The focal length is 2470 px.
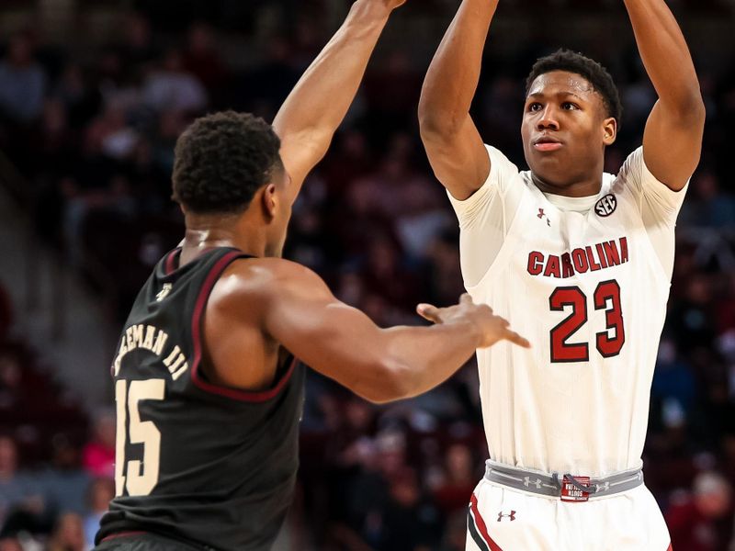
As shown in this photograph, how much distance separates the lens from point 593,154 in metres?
9.98

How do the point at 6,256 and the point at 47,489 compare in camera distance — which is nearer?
the point at 47,489

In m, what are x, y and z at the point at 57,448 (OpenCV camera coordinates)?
(-2.64, 1.47, 21.08)

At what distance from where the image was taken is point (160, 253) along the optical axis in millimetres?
24937

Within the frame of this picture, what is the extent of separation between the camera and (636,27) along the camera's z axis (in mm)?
9719

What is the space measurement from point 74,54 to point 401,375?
24.5 metres

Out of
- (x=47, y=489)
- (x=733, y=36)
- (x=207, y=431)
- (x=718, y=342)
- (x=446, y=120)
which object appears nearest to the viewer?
(x=207, y=431)

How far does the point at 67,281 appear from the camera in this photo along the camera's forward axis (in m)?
27.1

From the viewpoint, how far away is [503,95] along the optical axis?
31422mm

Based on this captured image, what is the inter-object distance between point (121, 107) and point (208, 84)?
8.55ft

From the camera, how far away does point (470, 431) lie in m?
22.8

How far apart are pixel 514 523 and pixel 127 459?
7.51ft

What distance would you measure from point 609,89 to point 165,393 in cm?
341

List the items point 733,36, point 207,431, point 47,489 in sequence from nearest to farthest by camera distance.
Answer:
point 207,431
point 47,489
point 733,36

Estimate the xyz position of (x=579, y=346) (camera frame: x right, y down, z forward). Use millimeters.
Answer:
(812, 273, 9484)

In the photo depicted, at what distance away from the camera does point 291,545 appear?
70.3 ft

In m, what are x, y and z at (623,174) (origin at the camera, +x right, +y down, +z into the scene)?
(1.05, -0.41, 10.20)

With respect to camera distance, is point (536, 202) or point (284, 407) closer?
point (284, 407)

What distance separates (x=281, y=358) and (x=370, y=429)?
1527cm

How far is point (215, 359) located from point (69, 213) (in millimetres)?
18475

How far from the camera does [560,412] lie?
374 inches

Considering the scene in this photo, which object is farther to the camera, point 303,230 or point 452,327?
point 303,230

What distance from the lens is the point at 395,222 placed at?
28062 mm
